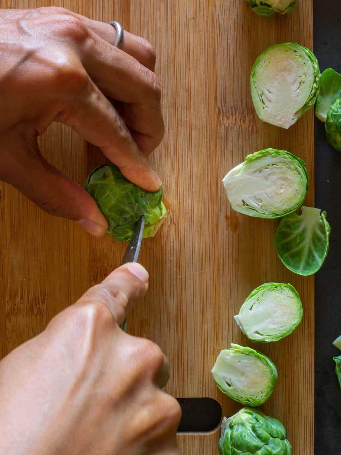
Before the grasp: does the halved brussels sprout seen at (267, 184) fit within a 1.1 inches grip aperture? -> No
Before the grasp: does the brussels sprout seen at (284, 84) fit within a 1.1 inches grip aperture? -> No
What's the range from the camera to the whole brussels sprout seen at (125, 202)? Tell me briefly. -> Roughly 14.5 inches.
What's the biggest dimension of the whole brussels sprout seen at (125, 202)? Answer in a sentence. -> That's around 2.0 inches.
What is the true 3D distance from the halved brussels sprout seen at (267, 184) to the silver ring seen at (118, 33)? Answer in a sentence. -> It's about 4.9 inches.
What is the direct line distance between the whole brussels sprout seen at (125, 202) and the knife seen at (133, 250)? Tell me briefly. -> Estimated: 1.1 inches.
